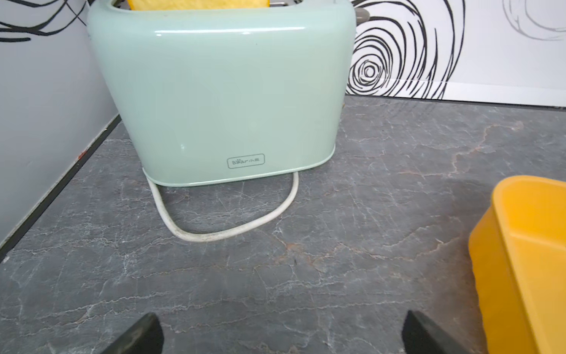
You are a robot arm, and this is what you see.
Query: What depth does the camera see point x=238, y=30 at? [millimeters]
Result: roughly 193 millimeters
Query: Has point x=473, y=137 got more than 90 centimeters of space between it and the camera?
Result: nope
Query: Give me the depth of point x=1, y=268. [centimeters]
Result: roughly 23.0 centimeters
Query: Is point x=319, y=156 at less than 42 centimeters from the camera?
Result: yep
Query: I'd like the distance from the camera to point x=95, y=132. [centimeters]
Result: roughly 42.5 centimeters
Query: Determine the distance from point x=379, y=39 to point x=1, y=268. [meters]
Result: roughly 0.555 meters
